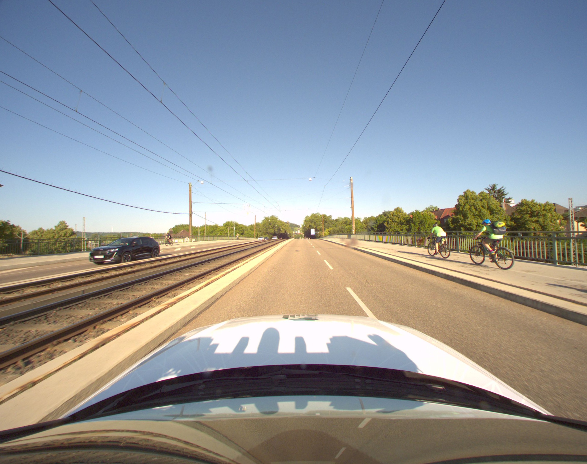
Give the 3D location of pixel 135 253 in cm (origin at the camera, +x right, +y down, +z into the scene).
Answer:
(-1008, 140, 1369)

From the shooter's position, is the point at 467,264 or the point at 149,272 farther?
the point at 467,264

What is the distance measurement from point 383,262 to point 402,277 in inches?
142

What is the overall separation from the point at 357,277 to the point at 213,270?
5.28m

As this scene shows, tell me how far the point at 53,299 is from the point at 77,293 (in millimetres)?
546

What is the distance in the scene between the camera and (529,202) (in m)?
53.0

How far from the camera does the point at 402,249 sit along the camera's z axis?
14.8 m

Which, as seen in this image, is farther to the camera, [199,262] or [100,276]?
[199,262]

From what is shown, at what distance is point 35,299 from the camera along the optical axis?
472 cm

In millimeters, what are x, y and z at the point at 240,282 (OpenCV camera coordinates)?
(-1774, 1587, 6857)

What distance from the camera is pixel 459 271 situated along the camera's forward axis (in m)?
7.01

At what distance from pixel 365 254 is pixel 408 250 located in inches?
110

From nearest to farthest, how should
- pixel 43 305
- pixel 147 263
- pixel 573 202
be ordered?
pixel 43 305, pixel 147 263, pixel 573 202

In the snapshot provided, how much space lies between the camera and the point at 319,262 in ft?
36.0

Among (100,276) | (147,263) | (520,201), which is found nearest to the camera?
(100,276)

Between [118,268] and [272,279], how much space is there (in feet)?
23.8

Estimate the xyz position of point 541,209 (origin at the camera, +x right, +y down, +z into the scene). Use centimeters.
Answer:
(5760, -496, 5186)

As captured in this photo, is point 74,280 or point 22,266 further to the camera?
point 22,266

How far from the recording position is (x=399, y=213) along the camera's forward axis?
76.6 m

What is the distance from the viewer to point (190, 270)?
29.3 ft

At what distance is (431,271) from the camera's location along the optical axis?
7.69 meters

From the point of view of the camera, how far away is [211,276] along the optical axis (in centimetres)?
749

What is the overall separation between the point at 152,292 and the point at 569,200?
61.8m
